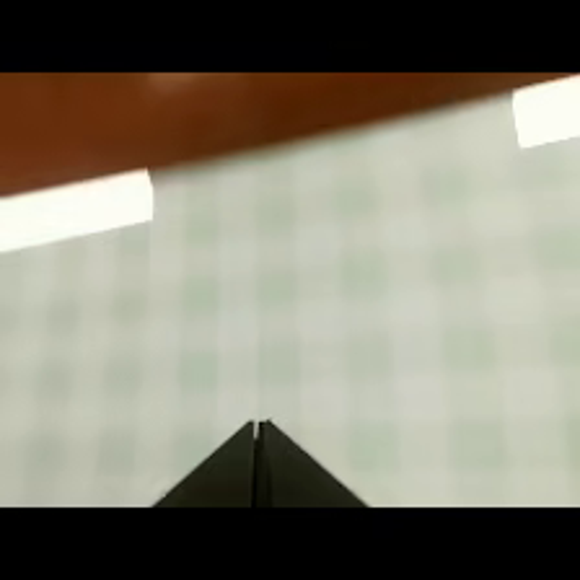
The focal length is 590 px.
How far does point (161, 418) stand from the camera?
1.762 ft

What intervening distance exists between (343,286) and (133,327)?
208mm

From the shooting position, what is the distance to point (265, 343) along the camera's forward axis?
0.530m

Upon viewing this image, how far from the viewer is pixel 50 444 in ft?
1.849

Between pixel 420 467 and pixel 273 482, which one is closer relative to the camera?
pixel 273 482

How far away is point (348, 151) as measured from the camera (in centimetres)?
56.5

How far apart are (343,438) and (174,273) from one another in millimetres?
234

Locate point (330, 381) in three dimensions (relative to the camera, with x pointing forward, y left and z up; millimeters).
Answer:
(498, -66, -50)

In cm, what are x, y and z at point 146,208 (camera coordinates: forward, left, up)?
(62.8, 11.2, 12.1)

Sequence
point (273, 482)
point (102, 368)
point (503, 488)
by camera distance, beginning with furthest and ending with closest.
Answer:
point (102, 368) → point (503, 488) → point (273, 482)

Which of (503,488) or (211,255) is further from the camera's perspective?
(211,255)

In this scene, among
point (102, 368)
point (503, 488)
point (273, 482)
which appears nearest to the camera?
point (273, 482)

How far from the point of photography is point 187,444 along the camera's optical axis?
0.521 m

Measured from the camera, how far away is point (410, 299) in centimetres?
50.1

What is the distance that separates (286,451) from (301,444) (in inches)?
13.11

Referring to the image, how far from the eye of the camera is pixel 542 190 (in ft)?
1.616

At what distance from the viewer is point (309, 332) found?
20.46 inches

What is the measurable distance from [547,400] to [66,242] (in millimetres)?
491

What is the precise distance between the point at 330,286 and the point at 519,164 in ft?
0.620

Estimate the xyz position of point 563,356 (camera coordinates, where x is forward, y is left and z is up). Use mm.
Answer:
(447, -234, -25)

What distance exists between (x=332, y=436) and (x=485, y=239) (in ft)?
0.677

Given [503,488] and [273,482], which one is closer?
[273,482]

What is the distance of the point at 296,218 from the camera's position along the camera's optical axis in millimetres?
563
